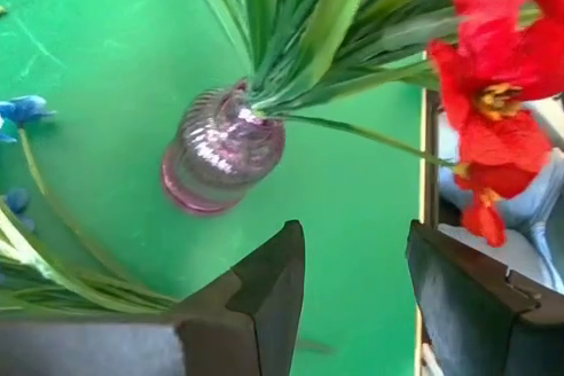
Prompt: If you scanned the image starting at its left edge, which would you reach last, the ribbed pink vase or the blue flower near 22,110?
Response: the ribbed pink vase

Prompt: From the camera's view, can you rule out the ribbed pink vase being to the left of the blue flower near 22,110?
Response: yes

